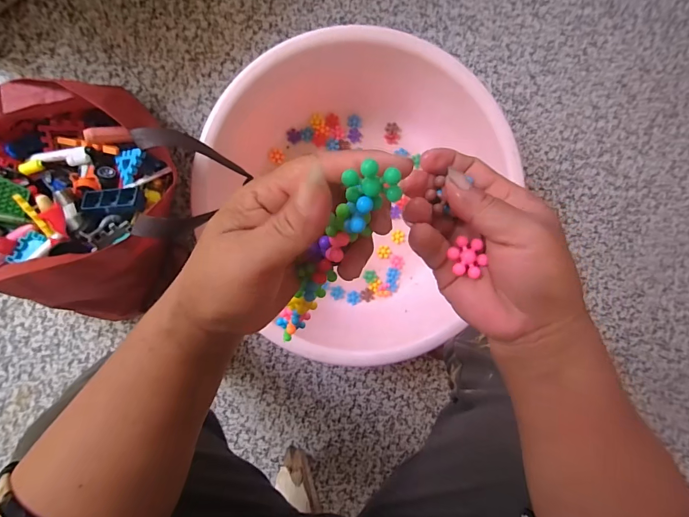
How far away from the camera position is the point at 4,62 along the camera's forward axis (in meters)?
0.65

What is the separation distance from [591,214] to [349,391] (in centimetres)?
62.1

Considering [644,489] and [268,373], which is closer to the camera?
[644,489]

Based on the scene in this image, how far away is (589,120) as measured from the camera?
0.77 metres

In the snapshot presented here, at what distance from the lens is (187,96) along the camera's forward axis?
2.223 ft

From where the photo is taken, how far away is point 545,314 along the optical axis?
20.4 centimetres

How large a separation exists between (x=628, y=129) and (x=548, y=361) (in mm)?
810

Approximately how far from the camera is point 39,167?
465 millimetres

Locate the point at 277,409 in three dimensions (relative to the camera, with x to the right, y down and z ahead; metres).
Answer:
(-0.131, 0.297, 0.717)

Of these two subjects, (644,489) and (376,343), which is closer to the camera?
(644,489)

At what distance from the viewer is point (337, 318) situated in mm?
707

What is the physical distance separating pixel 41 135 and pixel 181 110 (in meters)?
0.25

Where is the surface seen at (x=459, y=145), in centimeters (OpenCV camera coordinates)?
(22.4, -21.9, 71.5)

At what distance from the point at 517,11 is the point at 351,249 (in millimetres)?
803

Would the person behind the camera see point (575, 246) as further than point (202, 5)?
Yes

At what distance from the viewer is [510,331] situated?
216 mm

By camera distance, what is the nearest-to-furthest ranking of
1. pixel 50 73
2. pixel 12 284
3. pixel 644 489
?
pixel 644 489
pixel 12 284
pixel 50 73

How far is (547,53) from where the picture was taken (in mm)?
748

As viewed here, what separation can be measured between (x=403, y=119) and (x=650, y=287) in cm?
65.0

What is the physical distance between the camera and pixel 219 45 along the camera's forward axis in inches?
26.67

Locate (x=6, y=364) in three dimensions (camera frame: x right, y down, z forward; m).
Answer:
(-0.618, 0.194, 0.674)

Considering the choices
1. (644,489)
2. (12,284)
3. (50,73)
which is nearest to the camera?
(644,489)

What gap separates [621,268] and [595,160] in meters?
0.24
